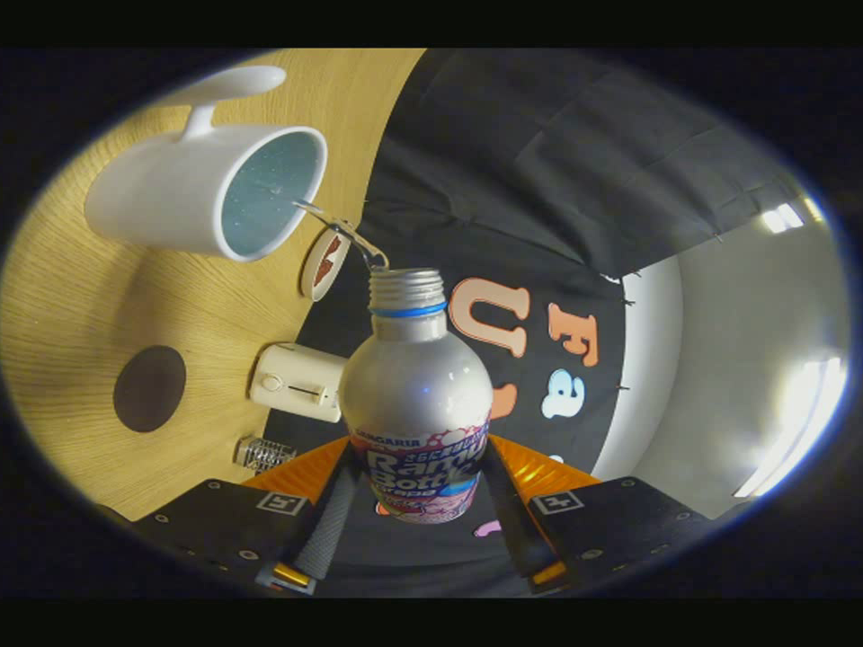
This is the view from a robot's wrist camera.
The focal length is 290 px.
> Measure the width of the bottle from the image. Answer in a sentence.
A grasp on the bottle requires a jaw opening of about 2.3 in.
